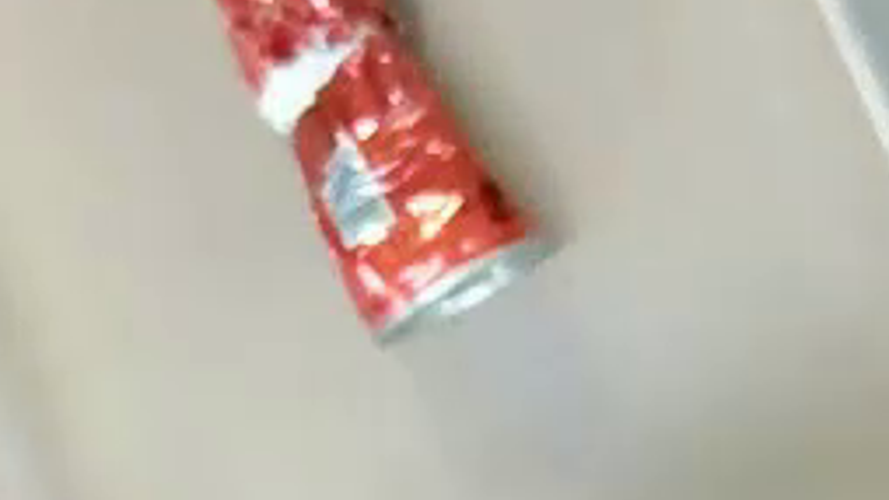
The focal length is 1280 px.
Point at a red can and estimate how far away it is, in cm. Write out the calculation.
Position in the image: (355, 99)
Edges: (270, 125), (414, 53)
Span in the image = √((414 - 270)² + (125 - 53)²) = 161 px
Real span ≈ 4.1 cm
Depth = focal length × real span / span in the image = 1280 × 4.1 / 161 = 32.6 cm
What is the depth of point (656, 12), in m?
0.339
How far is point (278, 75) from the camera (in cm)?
32.2
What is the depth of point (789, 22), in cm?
33.0
